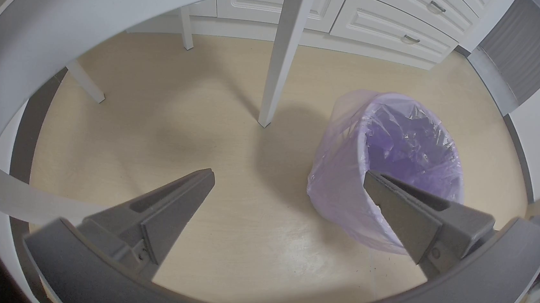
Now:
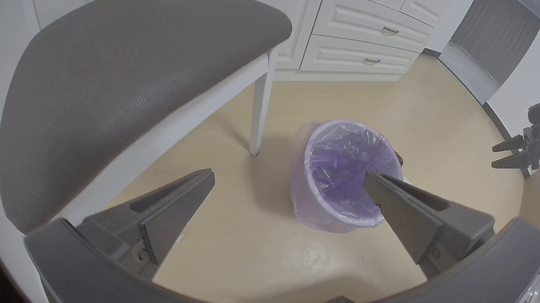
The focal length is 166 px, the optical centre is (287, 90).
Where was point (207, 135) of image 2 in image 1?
[209, 94]
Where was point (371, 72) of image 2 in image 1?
[406, 54]
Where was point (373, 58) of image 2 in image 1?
[413, 36]
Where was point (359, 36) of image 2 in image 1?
[403, 5]
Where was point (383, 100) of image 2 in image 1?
[415, 87]
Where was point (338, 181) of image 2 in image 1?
hidden
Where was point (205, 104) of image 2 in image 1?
out of view
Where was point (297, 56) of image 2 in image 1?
[329, 16]
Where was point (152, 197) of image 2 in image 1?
on the gripper
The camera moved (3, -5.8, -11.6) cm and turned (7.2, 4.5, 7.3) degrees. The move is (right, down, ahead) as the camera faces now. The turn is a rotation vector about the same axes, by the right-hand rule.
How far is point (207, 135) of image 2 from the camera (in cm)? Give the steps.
Match in image 1: (209, 94)
Lens distortion: too large to triangulate
Depth by eye ≈ 51.9 cm
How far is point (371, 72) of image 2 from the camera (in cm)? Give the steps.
Match in image 1: (406, 54)
Lens distortion: too large to triangulate
Depth by eye ≈ 89.5 cm
